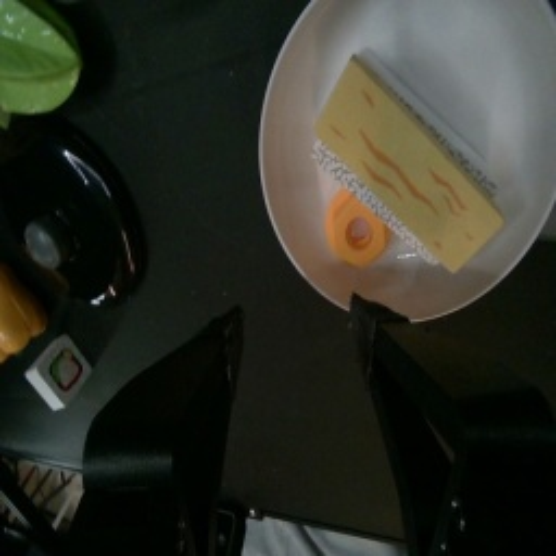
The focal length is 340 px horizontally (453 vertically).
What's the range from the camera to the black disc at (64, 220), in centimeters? About 24.2cm.
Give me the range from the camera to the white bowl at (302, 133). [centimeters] Roughly 16.6cm from the viewpoint.
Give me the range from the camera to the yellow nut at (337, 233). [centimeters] Its depth is about 17.9cm.
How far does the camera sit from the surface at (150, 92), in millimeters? Maybe 193mm.
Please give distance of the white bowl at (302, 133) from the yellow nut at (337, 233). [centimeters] I get 4.2cm.
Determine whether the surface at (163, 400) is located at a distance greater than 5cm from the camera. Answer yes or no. yes
